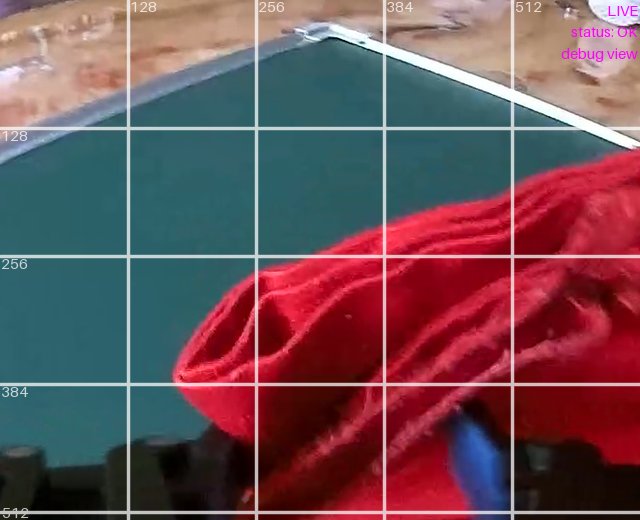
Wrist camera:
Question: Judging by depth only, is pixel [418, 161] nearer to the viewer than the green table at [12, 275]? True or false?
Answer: False.

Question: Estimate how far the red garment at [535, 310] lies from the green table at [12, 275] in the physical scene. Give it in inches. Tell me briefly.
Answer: About 7.7in, straight-line.

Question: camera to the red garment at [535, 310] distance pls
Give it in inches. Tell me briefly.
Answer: Its depth is about 4.6in.

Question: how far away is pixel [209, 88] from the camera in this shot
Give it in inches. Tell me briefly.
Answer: Close to 15.6in.

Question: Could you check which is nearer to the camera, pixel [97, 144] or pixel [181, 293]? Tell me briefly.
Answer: Pretty sure it's pixel [181, 293].

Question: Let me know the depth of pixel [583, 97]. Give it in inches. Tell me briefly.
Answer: Somewhere near 20.6in.

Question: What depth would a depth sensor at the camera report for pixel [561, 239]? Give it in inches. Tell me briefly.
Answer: I'd say 4.7in.

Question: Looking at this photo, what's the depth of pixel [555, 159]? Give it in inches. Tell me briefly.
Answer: It's about 14.9in away.

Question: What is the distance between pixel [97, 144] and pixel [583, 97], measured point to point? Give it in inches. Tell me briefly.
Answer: Around 15.8in.

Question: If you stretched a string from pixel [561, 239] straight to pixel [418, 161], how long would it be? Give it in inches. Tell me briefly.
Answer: roughly 9.2in

